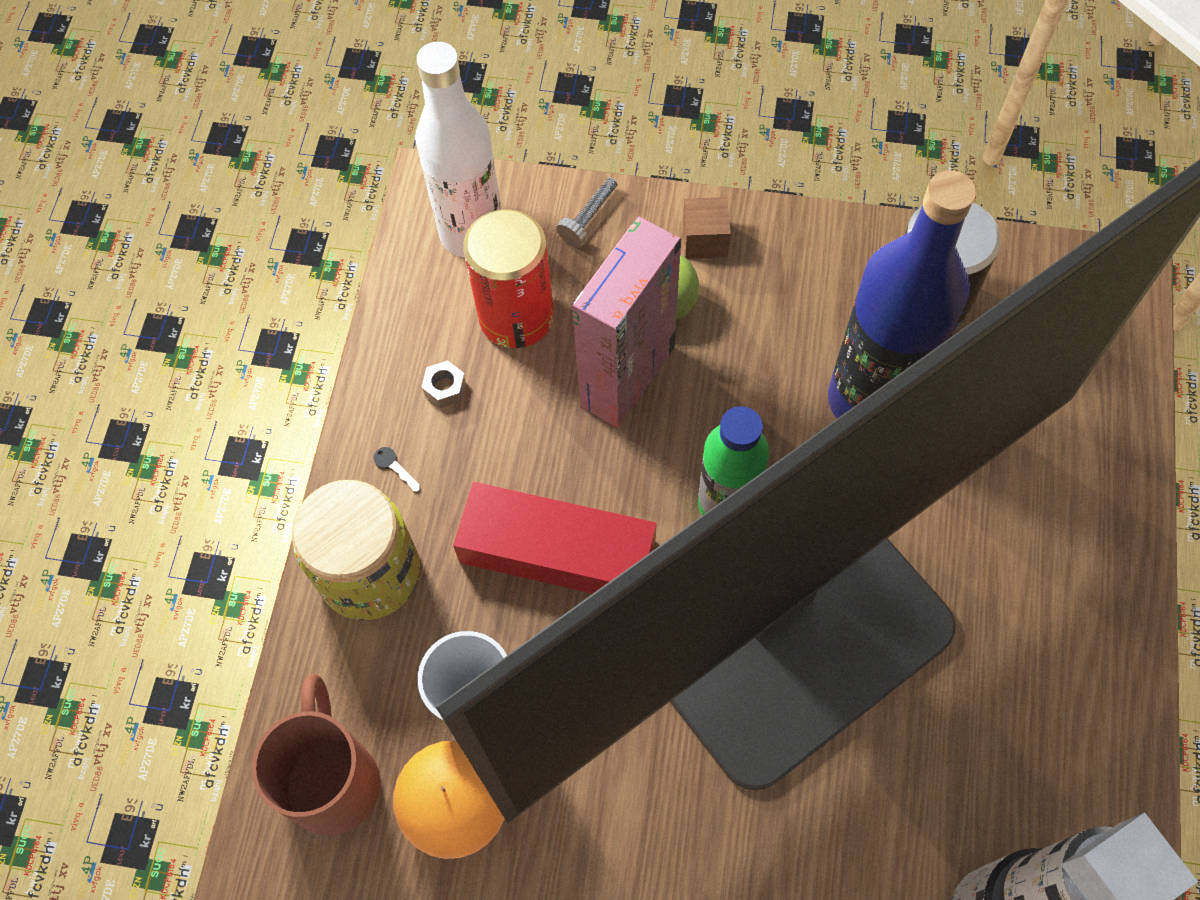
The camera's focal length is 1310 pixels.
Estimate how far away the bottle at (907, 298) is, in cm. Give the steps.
Actual span ≈ 7.3 cm
Endpoints: (860, 283), (960, 315)
Span in pixels = √((960 - 860)² + (315 - 283)²) = 105 px
Depth = focal length × actual span / span in pixels = 1310 × 7.3 / 105 = 91.1 cm
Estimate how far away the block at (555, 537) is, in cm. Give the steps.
Actual span ≈ 6.5 cm
Endpoints: (545, 582), (563, 502)
Span in pixels = √((563 - 545)² + (582 - 502)²) = 82 px
Depth = focal length × actual span / span in pixels = 1310 × 6.5 / 82 = 103.8 cm
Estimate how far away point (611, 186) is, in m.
1.18
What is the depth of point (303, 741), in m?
0.97
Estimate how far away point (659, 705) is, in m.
0.90
